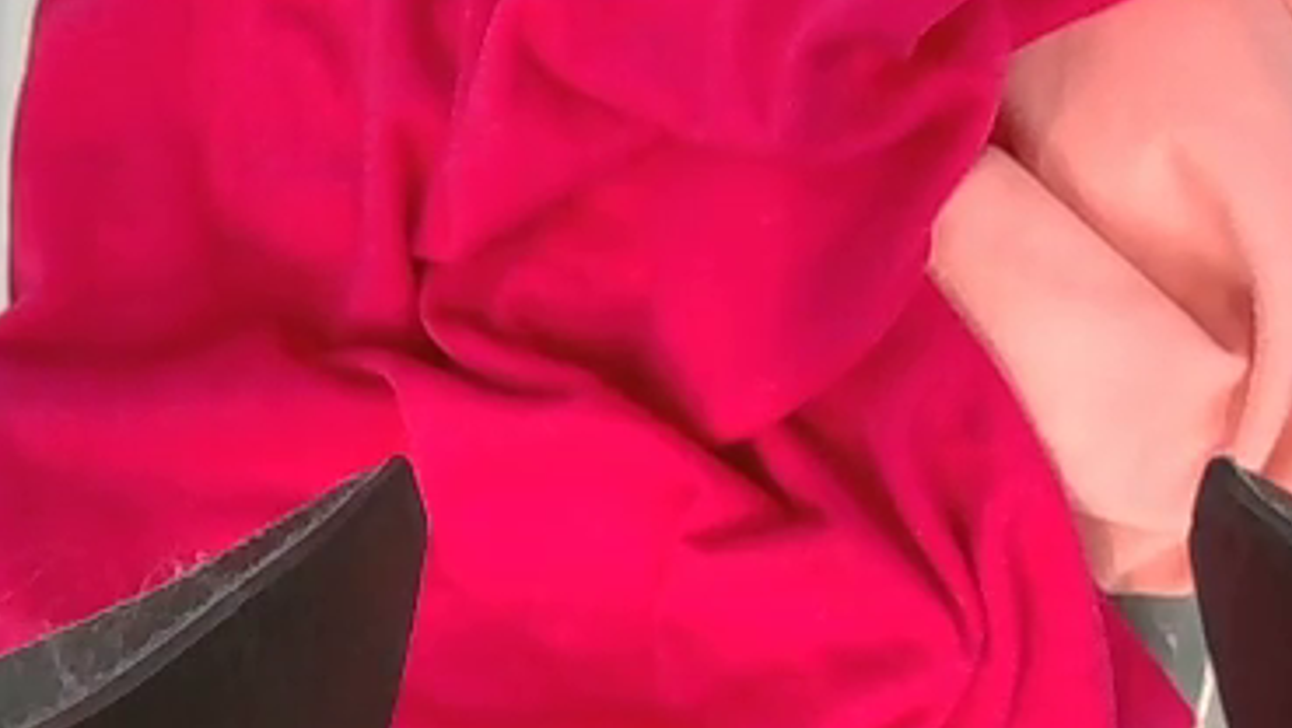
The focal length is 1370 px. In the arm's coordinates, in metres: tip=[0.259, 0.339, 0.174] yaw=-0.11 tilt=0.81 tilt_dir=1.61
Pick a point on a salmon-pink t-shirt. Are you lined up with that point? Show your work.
Salmon-pink t-shirt: pixel (1213, 243)
Going straight down, the gripper lands at: (889, 401)
Gap right in the picture ≈ 0.054 m
Gap up in the picture ≈ 0.027 m
Picture right, in the arm's axes = (cos(yaw), sin(yaw)) = (cos(-0.11), sin(-0.11)) = (0.994, -0.110)
Picture up, in the arm's axes = (-sin(yaw), cos(yaw)) = (0.110, 0.994)
Move = gap right * picture right + gap up * picture up = 0.054 * (0.994, -0.110) + 0.027 * (0.110, 0.994) = (0.057, 0.021) m
Goal = tip + move = (0.259, 0.339) + (0.057, 0.021) = (0.316, 0.360) m
Distance to move = sqrt(0.057^2 + 0.021^2) = 0.061 m
Lined up (within 0.02 m)? 0.061 >= 0.02, so no
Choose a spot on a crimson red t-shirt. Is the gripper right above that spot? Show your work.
Crimson red t-shirt: pixel (582, 383)
Going straight down, the gripper lands at: (889, 401)
Gap right in the picture ≈ -0.058 m
Gap up in the picture ≈ 0.002 m
Picture right, in the arm's axes = (cos(yaw), sin(yaw)) = (cos(-0.11), sin(-0.11)) = (0.994, -0.110)
Picture up, in the arm's axes = (-sin(yaw), cos(yaw)) = (0.110, 0.994)
Move = gap right * picture right + gap up * picture up = -0.058 * (0.994, -0.110) + 0.002 * (0.110, 0.994) = (-0.057, 0.008) m
Goal = tip + move = (0.259, 0.339) + (-0.057, 0.008) = (0.202, 0.347) m
Distance to move = sqrt((-0.057)^2 + 0.008^2) = 0.058 m
Lined up (within 0.02 m)? 0.058 >= 0.02, so no
